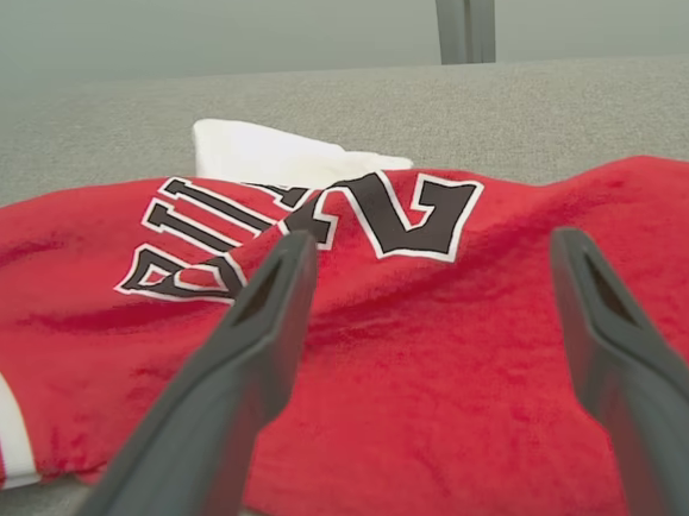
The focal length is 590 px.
Q1. How far back from the lens is the spot at pixel x=213, y=306? Spell it out.
A1. Twenty-four centimetres

Q2. Is the spot at pixel x=144, y=294 set back farther from the camera than the spot at pixel x=464, y=319? (yes/no)
A2. Yes

Q3. Distance from camera: which is greater, the spot at pixel x=333, y=244 or the spot at pixel x=615, y=16?
A3. The spot at pixel x=615, y=16

Q4. I'm wondering how far the spot at pixel x=333, y=244 is from the spot at pixel x=615, y=16. Spell it out.
A4. Sixty-one centimetres

